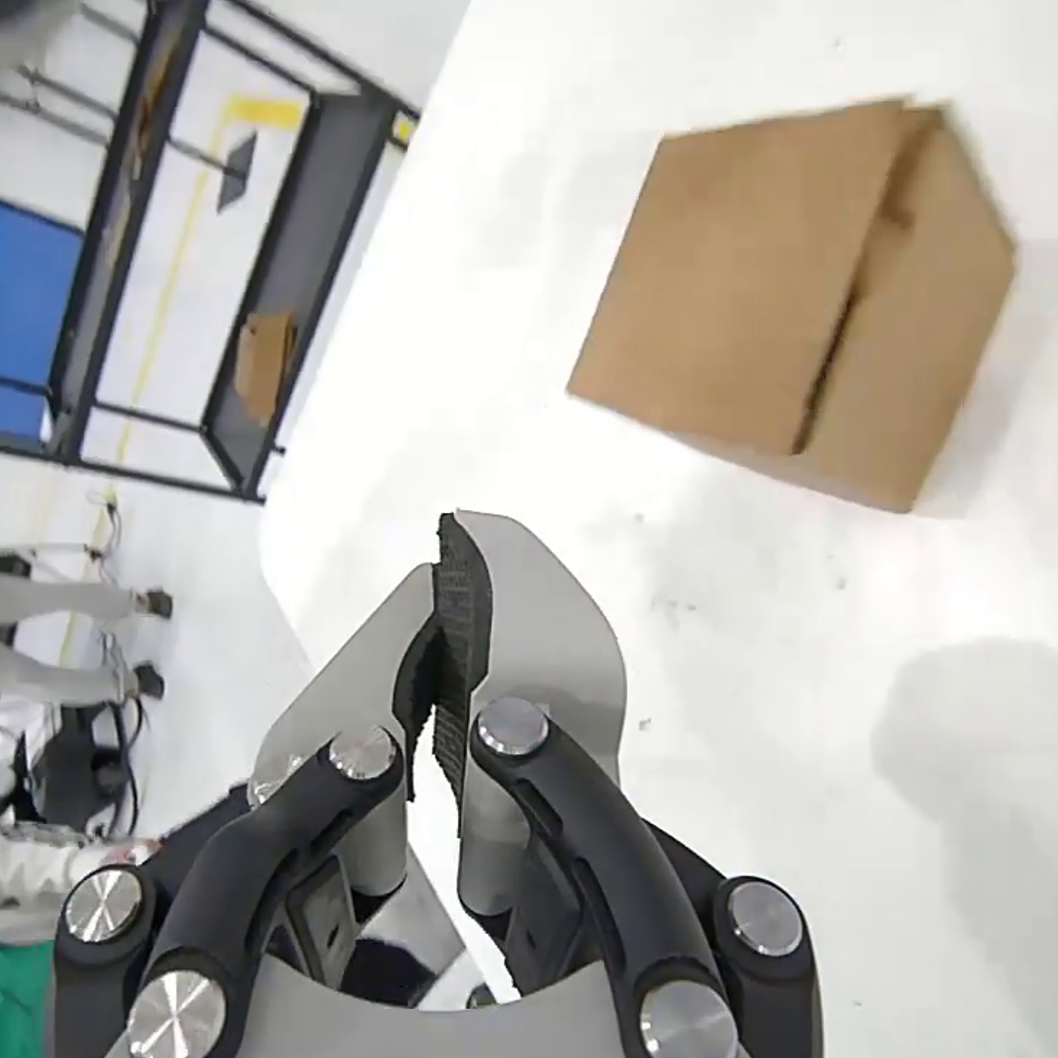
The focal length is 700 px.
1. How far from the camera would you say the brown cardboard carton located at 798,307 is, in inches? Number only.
6.2
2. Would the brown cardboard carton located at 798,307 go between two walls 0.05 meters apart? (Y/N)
N
